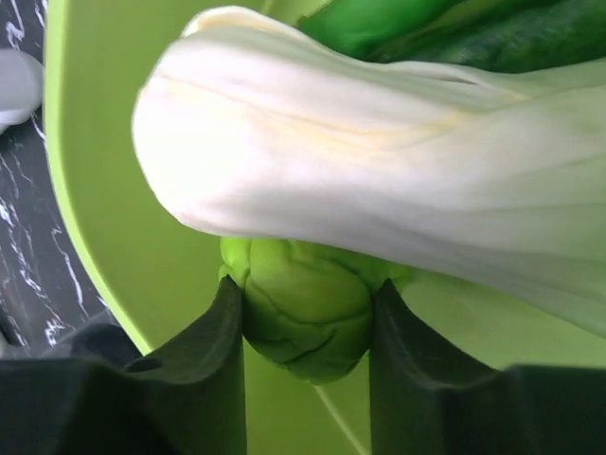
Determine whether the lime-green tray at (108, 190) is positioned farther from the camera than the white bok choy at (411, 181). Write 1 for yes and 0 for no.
1

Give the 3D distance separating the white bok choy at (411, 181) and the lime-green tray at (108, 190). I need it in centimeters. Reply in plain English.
Just about 11.0 cm.

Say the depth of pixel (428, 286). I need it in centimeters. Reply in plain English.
It's about 16.2 cm away.

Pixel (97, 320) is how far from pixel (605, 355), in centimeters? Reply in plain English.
Around 35.7 cm, point to point.

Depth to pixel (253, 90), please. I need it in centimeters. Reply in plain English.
Depth: 8.9 cm.

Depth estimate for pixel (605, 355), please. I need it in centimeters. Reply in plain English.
Somewhere near 13.3 cm.

